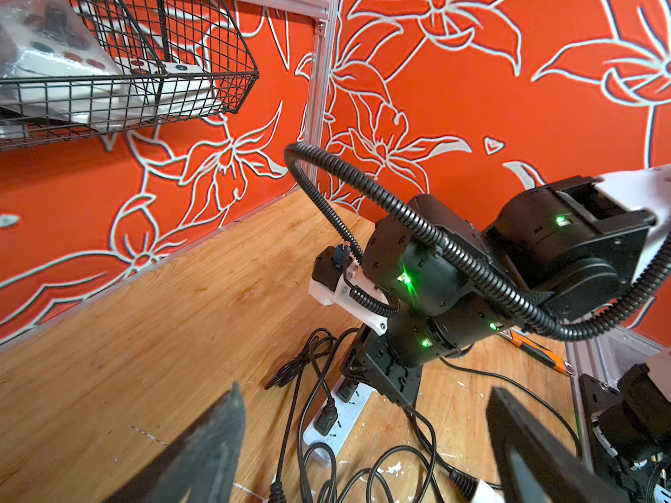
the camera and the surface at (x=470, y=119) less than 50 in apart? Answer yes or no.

yes

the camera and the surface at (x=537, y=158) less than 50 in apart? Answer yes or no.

yes

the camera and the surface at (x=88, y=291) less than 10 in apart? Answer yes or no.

no

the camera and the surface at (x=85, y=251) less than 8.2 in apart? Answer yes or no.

no

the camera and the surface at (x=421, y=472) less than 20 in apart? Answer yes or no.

yes

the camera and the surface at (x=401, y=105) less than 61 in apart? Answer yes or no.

yes

